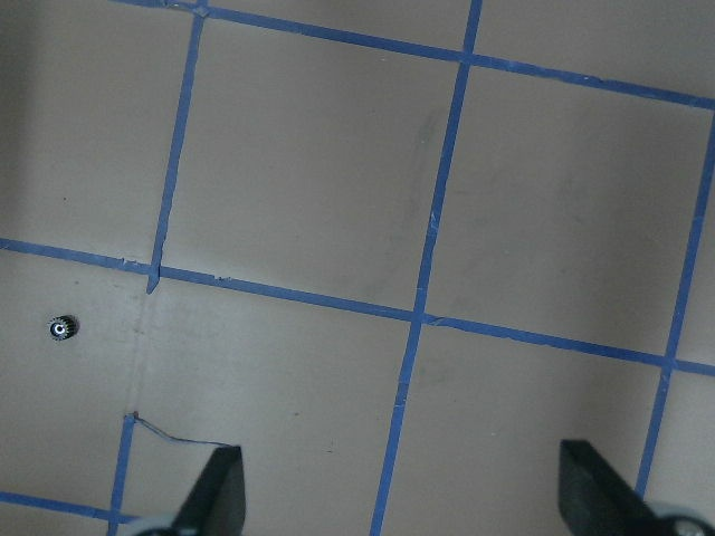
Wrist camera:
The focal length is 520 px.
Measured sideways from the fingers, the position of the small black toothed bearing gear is 0.29 meters to the left.
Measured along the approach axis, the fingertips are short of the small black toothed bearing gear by 0.32 meters.
